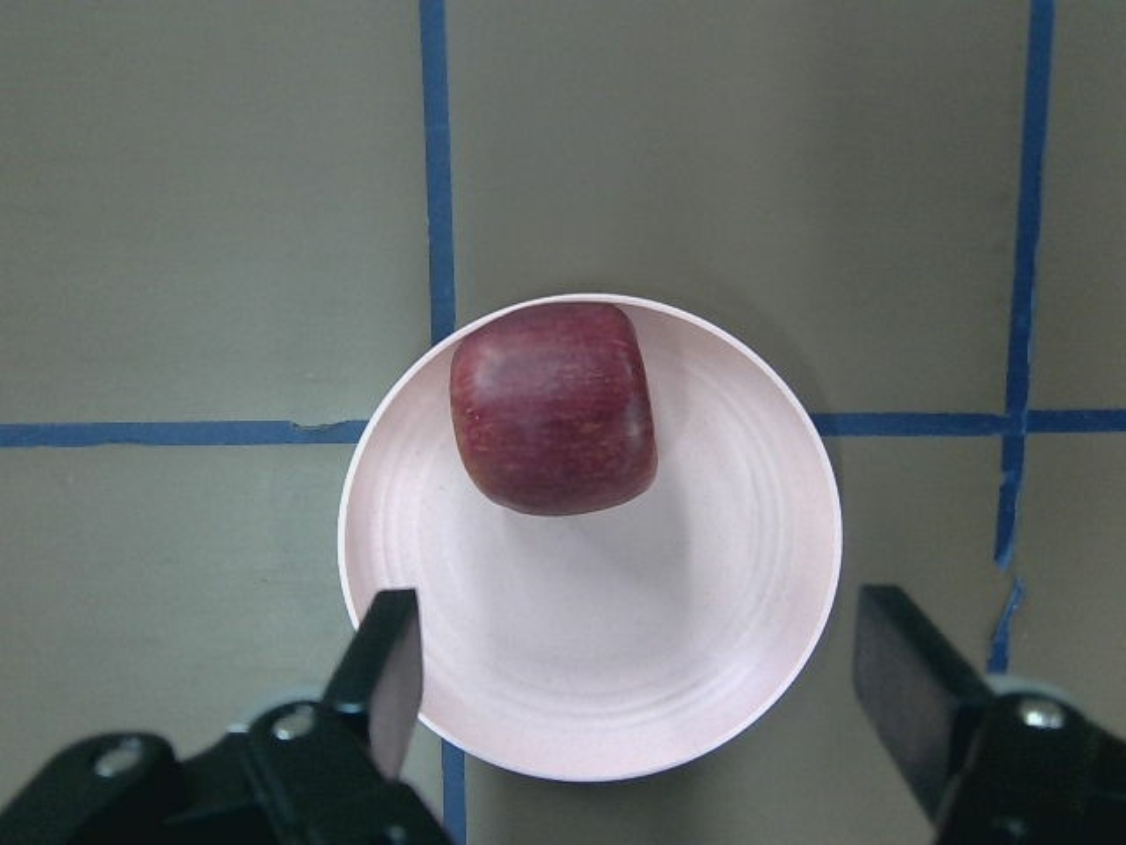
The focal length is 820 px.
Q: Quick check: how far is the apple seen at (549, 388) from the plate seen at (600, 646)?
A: Somewhere around 14.0 cm.
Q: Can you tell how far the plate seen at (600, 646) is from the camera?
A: Roughly 34.8 cm.
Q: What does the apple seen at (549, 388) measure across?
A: It's about 6.4 cm across.
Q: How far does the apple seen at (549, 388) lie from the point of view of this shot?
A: 25.9 cm, roughly.
